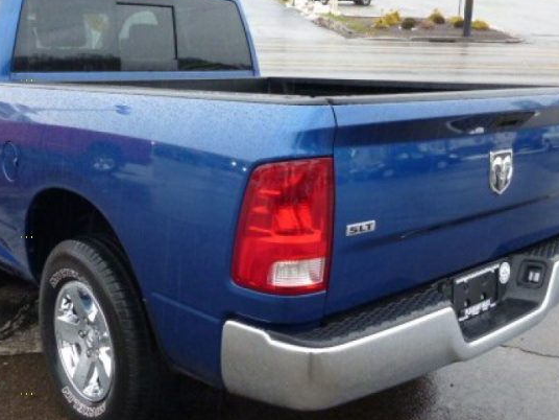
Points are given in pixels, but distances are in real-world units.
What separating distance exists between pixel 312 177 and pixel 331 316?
0.48 metres

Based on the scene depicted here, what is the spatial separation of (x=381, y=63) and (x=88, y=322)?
1865cm

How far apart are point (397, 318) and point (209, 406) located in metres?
1.24

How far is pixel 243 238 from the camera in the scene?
7.10 ft

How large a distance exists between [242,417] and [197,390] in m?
0.29

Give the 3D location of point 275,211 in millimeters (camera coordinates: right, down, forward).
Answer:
(-12, 4, 2129)

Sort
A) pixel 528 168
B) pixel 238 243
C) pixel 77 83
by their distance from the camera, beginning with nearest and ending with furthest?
pixel 238 243 → pixel 528 168 → pixel 77 83

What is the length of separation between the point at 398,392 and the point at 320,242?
5.16ft

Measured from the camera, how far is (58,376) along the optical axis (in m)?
3.09

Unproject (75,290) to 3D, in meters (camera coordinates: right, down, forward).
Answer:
(-0.86, 0.34, 2.93)

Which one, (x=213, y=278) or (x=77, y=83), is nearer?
(x=213, y=278)

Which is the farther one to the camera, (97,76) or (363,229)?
(97,76)

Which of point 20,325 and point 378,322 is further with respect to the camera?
point 20,325

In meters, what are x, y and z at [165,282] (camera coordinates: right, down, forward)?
(-0.40, 0.25, 2.43)

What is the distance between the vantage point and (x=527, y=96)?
9.28 feet

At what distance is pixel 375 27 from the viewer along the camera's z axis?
3352 cm

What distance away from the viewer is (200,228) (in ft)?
7.41

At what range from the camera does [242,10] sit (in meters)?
4.58

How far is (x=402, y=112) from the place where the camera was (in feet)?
7.58

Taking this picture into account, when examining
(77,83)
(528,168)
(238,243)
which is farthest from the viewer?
(77,83)

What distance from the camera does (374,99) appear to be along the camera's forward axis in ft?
7.49

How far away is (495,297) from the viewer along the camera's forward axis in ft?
9.52

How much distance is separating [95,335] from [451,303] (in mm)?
1410
